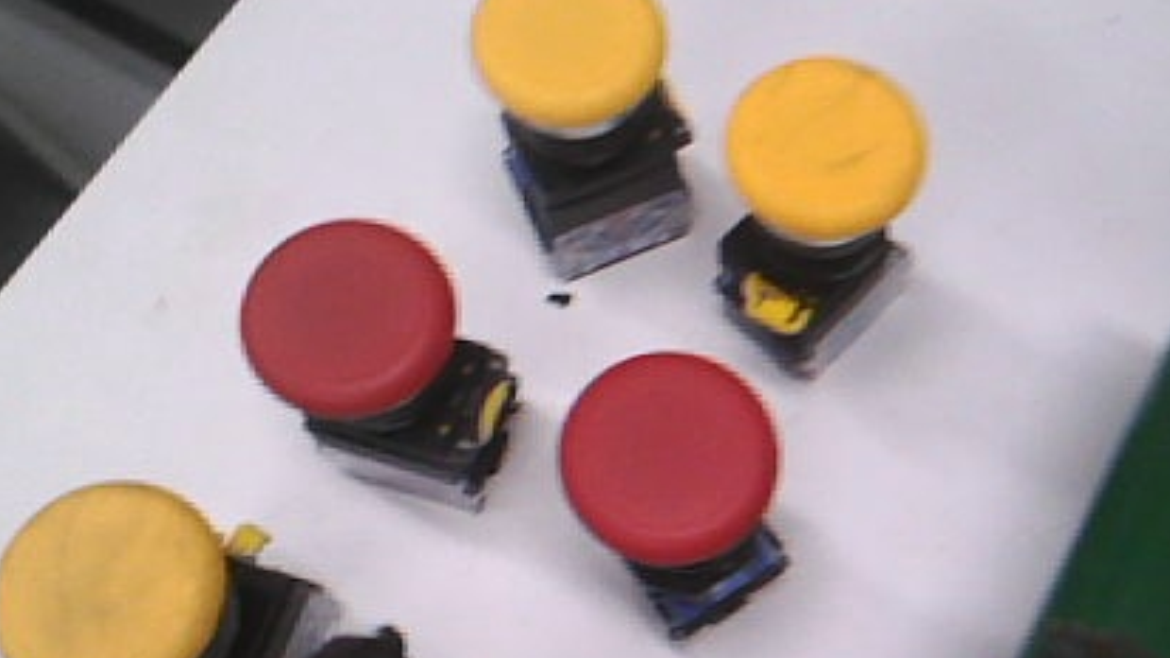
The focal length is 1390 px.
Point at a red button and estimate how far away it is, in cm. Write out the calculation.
Pixel: (669, 446)
Edges: (562, 459), (777, 459)
Size in the image = 777 - 562 = 215 px
Physical size ~ 3.7 cm
Distance = focal length * physical size / size in the image = 1390 * 3.7 / 215 = 23.9 cm
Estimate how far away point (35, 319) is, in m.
0.328
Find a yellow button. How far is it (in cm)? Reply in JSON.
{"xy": [109, 588], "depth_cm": 22.9}
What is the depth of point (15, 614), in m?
0.228
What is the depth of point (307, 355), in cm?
24.3
